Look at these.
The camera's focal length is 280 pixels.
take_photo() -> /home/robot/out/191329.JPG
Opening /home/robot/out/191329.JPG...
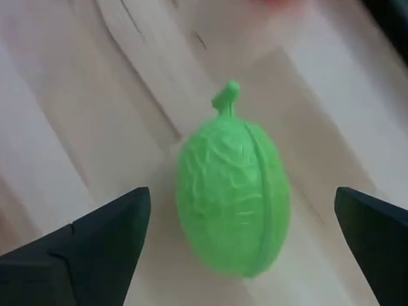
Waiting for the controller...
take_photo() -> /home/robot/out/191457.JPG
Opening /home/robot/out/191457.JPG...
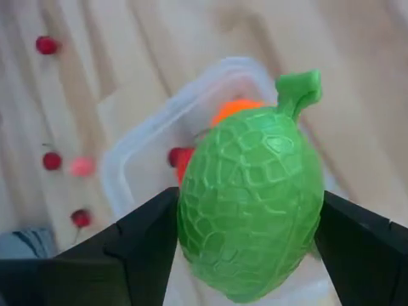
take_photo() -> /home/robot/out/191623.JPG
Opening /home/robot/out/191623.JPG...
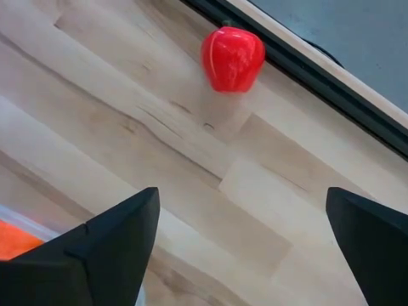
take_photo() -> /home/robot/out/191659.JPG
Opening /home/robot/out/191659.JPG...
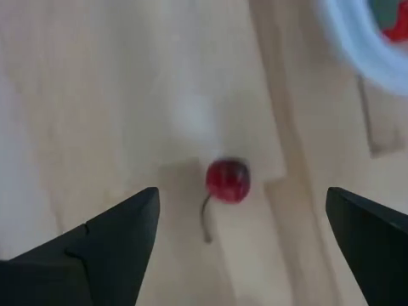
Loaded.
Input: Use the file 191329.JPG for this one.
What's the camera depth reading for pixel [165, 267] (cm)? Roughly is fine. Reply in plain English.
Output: Close to 15 centimeters.
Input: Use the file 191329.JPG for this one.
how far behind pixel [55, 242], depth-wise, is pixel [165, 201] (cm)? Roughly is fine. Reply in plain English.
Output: About 8 centimeters further away.
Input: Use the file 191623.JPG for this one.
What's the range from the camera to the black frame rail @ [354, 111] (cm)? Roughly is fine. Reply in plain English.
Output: About 27 centimeters.
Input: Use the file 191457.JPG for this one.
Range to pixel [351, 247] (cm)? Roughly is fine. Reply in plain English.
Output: Close to 7 centimeters.
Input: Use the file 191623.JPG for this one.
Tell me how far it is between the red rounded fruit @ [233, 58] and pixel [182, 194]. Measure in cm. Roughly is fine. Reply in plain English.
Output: I'd say 14 centimeters.
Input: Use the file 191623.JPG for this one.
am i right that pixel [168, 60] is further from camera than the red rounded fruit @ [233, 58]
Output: Yes.
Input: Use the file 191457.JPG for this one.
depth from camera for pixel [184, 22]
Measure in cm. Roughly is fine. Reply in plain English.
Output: 29 centimeters from the camera.
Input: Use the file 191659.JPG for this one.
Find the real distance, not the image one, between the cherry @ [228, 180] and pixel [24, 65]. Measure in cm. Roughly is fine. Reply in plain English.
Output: Roughly 13 centimeters in a straight line.
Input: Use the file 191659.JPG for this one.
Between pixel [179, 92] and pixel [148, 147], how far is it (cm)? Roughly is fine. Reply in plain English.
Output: Around 3 centimeters.
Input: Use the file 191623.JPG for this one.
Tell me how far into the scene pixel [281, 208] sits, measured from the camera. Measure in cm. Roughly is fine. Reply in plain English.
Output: It's 28 centimeters away.
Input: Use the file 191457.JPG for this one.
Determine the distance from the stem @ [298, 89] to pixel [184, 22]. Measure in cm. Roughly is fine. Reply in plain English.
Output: Estimated: 24 centimeters.
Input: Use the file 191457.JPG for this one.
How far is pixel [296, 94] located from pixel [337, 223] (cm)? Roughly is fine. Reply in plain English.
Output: It comes to 4 centimeters.
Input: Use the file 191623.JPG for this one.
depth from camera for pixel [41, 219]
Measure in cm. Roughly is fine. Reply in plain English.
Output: Approximately 28 centimeters.
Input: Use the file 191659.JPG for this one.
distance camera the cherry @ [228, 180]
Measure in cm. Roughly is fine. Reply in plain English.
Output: Its depth is about 13 centimeters.
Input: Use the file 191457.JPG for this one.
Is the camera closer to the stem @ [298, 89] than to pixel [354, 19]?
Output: Yes.
